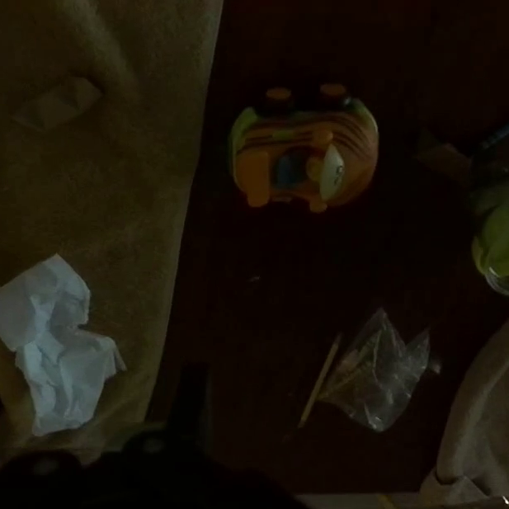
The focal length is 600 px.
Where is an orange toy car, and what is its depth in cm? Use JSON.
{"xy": [301, 151], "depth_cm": 46.8}
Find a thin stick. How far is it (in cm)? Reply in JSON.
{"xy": [334, 347], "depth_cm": 69.8}
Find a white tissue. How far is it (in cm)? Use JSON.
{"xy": [37, 308], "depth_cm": 53.3}
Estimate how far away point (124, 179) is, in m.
0.51
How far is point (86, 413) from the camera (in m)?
0.61
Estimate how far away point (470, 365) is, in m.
0.76
